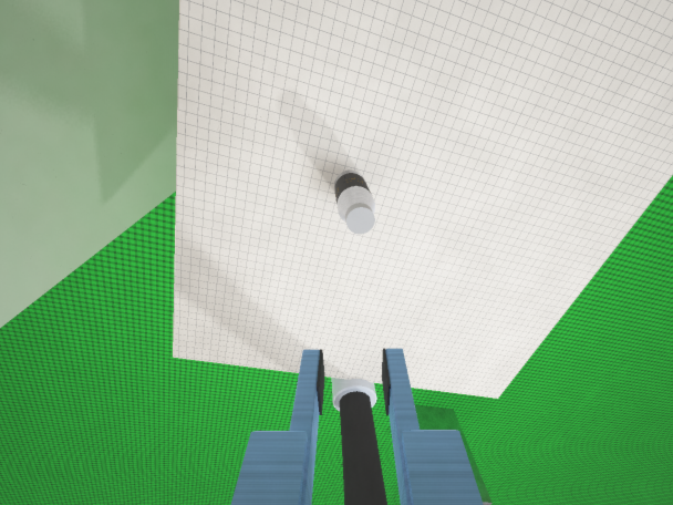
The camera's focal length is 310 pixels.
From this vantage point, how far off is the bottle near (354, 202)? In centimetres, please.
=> 32.7 centimetres.
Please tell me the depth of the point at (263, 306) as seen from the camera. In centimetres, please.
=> 51.7 centimetres.
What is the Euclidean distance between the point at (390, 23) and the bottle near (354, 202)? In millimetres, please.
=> 202 millimetres.
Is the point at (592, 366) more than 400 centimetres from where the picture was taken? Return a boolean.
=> False
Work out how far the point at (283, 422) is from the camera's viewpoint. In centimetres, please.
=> 199.8 centimetres.
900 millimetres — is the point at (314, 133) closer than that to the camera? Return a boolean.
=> True
